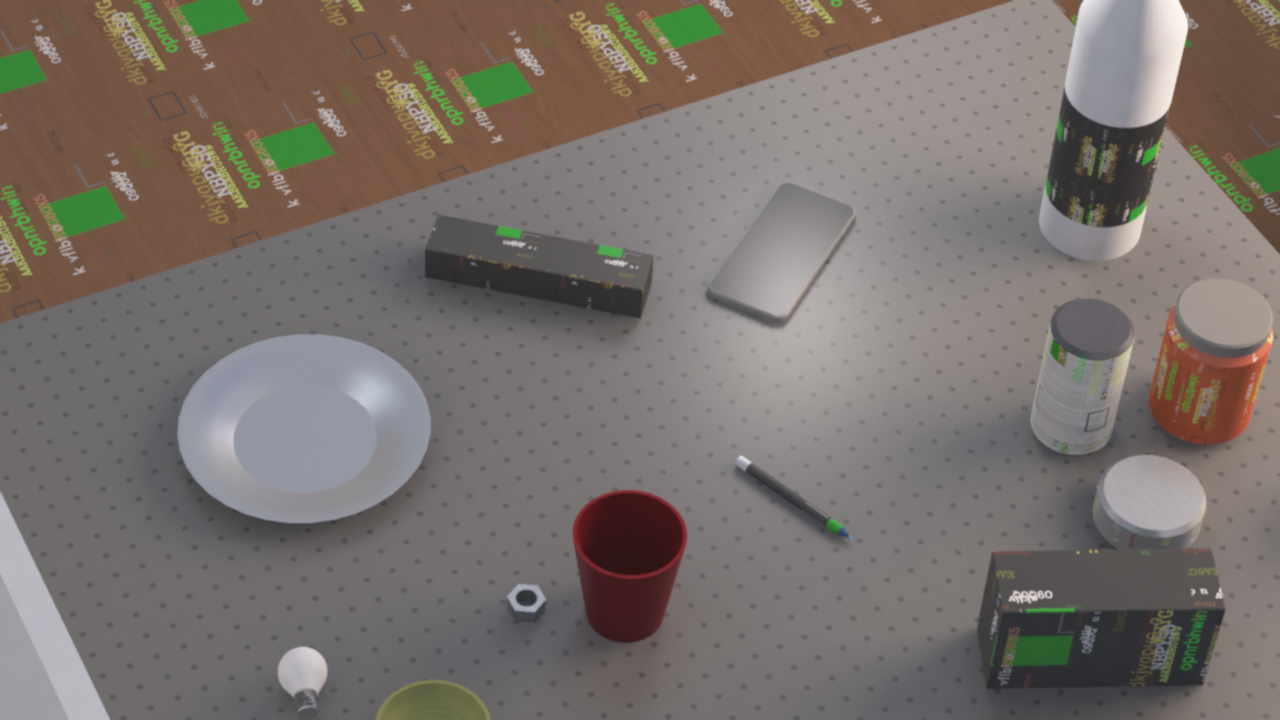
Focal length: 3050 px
Give the 3D distance separating the phone at pixel (781, 252) and the jar at pixel (1211, 361).
(A) 39 cm (B) 21 cm
-> A
At what distance from the camera does the jar at pixel (1211, 361) appear?
(A) 239 cm (B) 455 cm
-> A
Looking at this photo, what's the depth of the point at (655, 466)?
(A) 136 cm (B) 243 cm
-> B
Say how far the pen at pixel (792, 497) is from the box at pixel (1099, 618).
(A) 75 cm (B) 46 cm (C) 18 cm (D) 29 cm
-> D
What's the length of the vector from the point at (598, 674) to the point at (542, 329)?
(A) 36 cm (B) 78 cm
-> A
